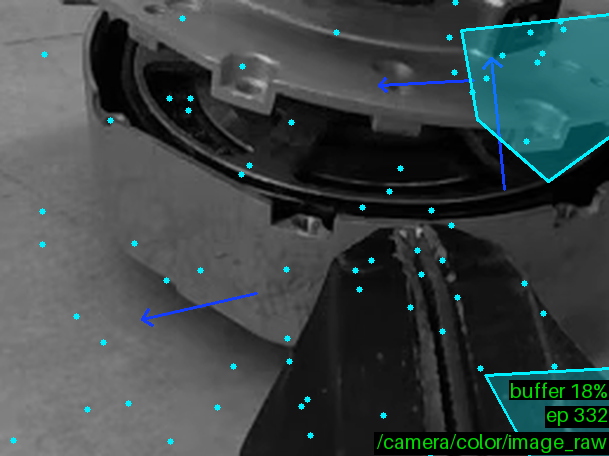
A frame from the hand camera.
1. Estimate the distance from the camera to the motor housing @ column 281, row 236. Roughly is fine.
12 centimetres
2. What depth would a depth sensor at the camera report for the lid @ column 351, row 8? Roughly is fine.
12 centimetres
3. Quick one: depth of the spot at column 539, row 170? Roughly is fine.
12 centimetres
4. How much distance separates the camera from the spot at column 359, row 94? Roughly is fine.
11 centimetres
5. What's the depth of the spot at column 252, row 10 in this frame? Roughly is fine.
12 centimetres
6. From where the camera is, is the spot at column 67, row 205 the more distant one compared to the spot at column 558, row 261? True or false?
True
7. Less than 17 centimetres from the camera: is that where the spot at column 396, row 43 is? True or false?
True
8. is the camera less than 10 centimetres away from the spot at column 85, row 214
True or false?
False
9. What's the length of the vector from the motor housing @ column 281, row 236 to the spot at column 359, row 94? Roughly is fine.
2 centimetres
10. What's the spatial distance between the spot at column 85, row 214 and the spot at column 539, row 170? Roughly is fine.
8 centimetres
